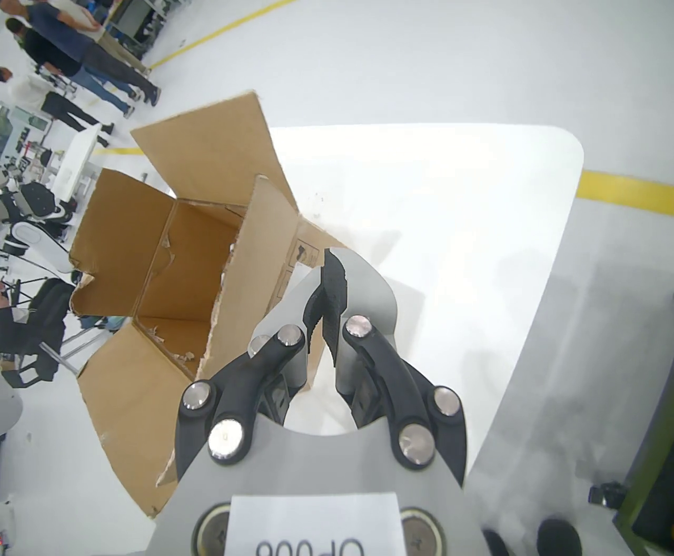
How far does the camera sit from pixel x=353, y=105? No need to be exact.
about 131 centimetres
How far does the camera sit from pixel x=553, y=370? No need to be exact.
about 68 centimetres
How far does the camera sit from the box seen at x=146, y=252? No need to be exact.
about 44 centimetres
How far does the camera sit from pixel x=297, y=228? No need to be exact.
about 28 centimetres
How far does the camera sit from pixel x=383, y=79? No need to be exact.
about 124 centimetres
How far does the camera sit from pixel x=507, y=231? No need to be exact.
about 30 centimetres
